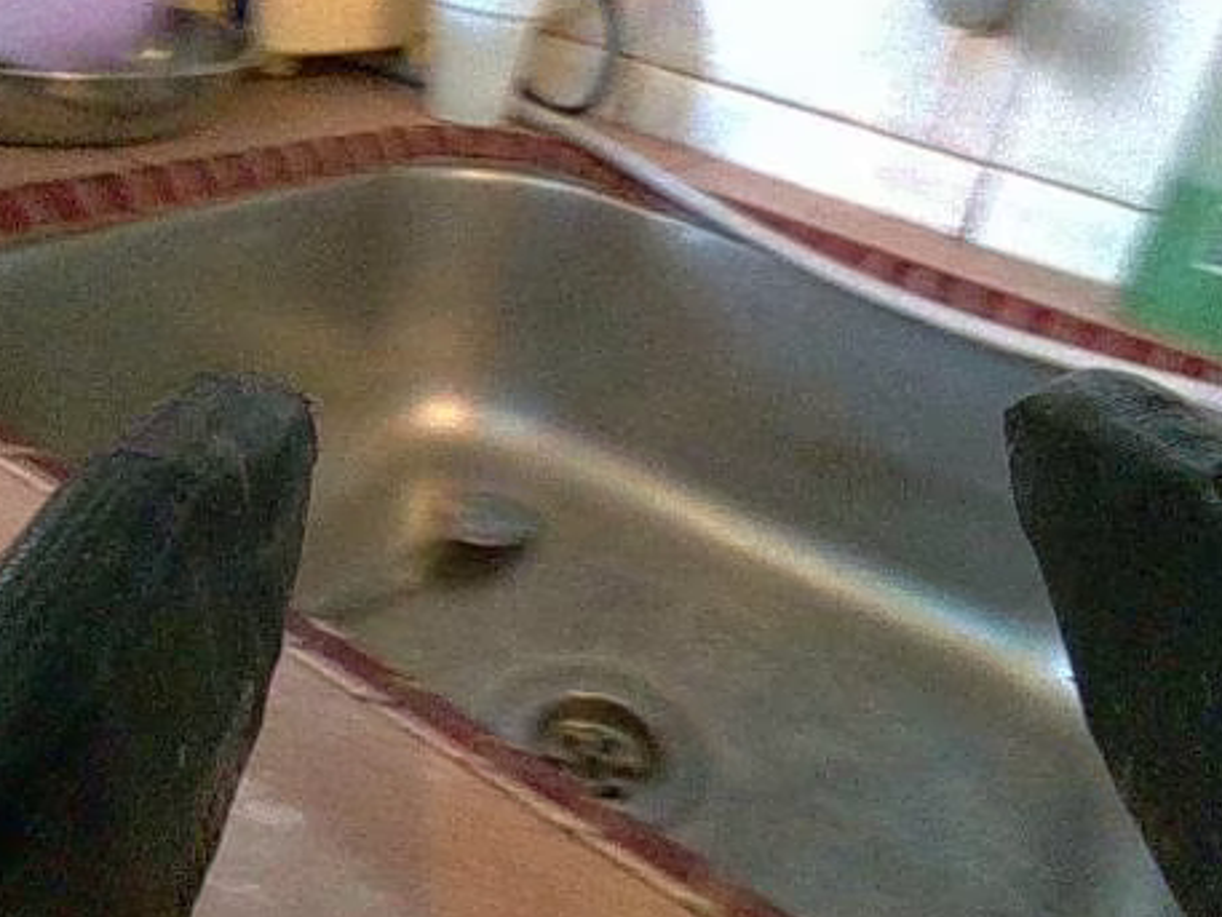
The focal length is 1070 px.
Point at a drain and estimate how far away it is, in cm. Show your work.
Location: (589, 736)
Opposite edges: (552, 705), (651, 782)
Apparent span = √((651 − 552)² + (782 − 705)²) = 125 px
True span ≈ 4.7 cm
Distance from the camera = focal length × true span / apparent span = 1070 × 4.7 / 125 = 40.2 cm
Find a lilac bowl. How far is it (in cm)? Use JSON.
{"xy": [20, 9], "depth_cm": 34.8}
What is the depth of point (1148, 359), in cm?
41.4
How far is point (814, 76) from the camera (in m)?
0.531
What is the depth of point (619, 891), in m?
0.149
